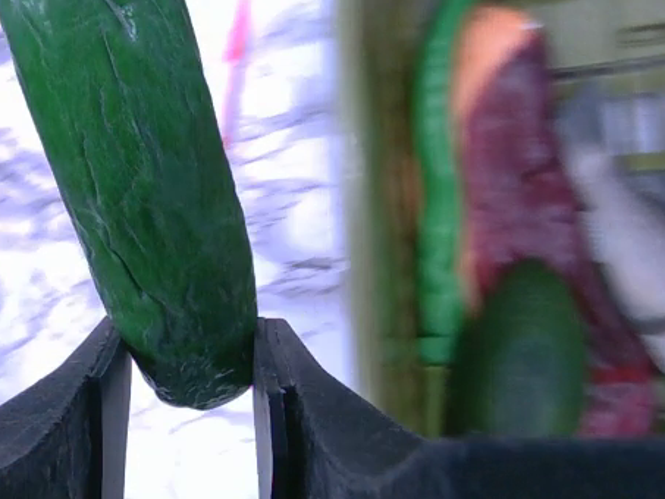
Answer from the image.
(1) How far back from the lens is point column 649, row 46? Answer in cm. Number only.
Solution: 35.2
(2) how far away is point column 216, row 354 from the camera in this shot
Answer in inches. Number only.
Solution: 4.8
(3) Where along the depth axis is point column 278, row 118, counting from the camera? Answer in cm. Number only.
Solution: 40.2
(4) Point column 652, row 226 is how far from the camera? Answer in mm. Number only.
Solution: 325
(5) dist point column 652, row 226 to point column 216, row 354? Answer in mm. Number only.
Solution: 267
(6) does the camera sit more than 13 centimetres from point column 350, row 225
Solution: yep
